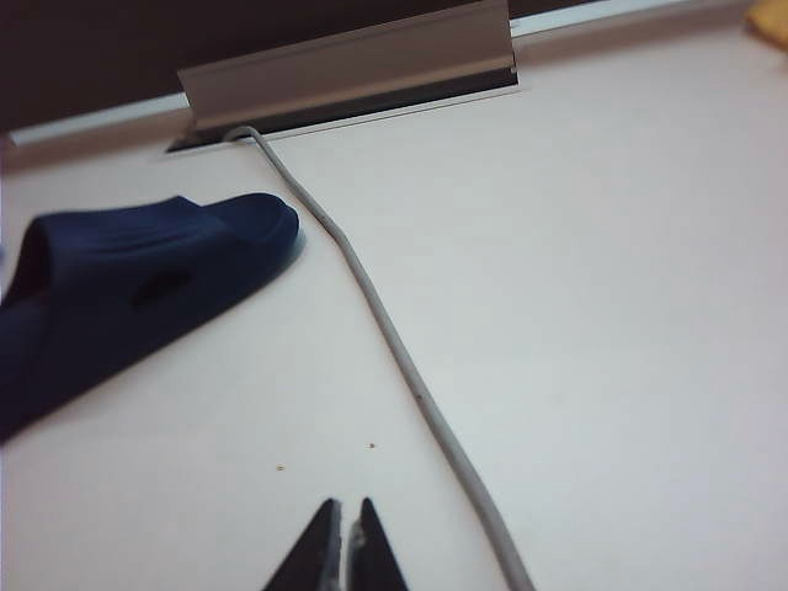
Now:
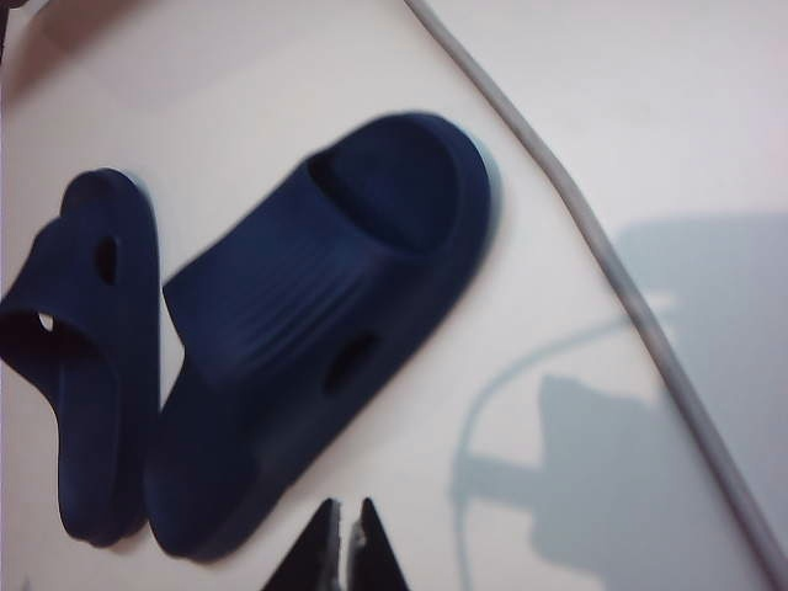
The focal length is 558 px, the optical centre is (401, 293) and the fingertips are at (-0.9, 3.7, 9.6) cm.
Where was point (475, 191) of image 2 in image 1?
[289, 222]
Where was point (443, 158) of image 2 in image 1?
[275, 207]
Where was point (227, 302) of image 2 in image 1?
[87, 224]
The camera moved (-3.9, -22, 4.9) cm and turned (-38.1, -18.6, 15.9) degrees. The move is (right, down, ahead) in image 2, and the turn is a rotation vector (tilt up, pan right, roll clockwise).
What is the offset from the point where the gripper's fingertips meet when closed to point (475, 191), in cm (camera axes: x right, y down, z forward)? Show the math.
Match in image 1: (289, 222)
Lens distortion: small
Without the rotation = (289, 222) rotated by (38.1, 18.6, -15.9) degrees = (383, -236)
Disparity in y = -236 − 191 = -427 px
Pixels from centre = -236 − 293 = -529 px
Depth = (focal length × move down − pixels from centre × move ahead) ÷ disparity = (558 × (-22) − (-529) × 4.9) ÷ (-427) = (-12276 − (-2592.1)) ÷ (-427) = -9683.9 ÷ (-427) = 22.7 cm
Right of the camera = (x − centre x) × depth ÷ focal length = (475 − 401) × 22.7 ÷ 558 = 3.0 cm
Down from the camera = (y − centre y) × depth ÷ focal length = (191 − 293) × 22.7 ÷ 558 = -4.1 cm
Offset = (right, down, depth) − fingertips = (3.0, -4.1, 22.7) − (-0.9, 3.7, 9.6) = (3.9, -7.8, 13.1) cm
Between the fingers? no
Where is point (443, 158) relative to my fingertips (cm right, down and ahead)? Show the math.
Match in image 1: (275, 207)
Lens distortion: small
Without the rotation = (275, 207) rotated by (38.1, 18.6, -15.9) degrees = (359, -252)
Disparity in y = -252 − 158 = -410 px
Pixels from centre = -252 − 293 = -545 px
Depth = (focal length × move down − pixels from centre × move ahead) ÷ disparity = (558 × (-22) − (-545) × 4.9) ÷ (-410) = (-12276 − (-2670.5)) ÷ (-410) = -9605.5 ÷ (-410) = 23.4 cm
Right of the camera = (x − centre x) × depth ÷ focal length = (443 − 401) × 23.4 ÷ 558 = 1.8 cm
Down from the camera = (y − centre y) × depth ÷ focal length = (158 − 293) × 23.4 ÷ 558 = -5.7 cm
Offset = (right, down, depth) − fingertips = (1.8, -5.7, 23.4) − (-0.9, 3.7, 9.6) = (2.7, -9.4, 13.8) cm
Between the fingers? no
